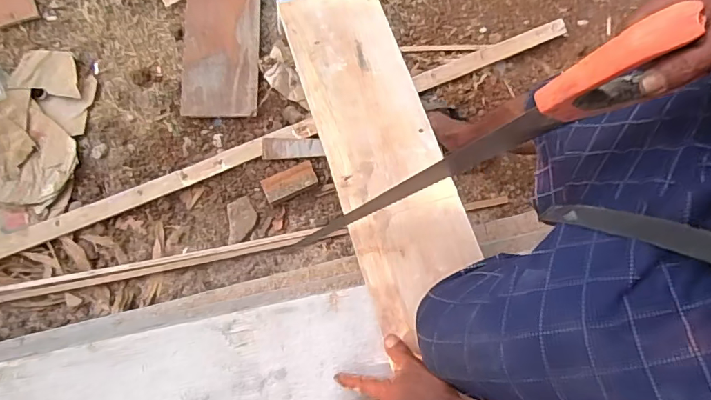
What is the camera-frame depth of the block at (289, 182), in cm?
111.3
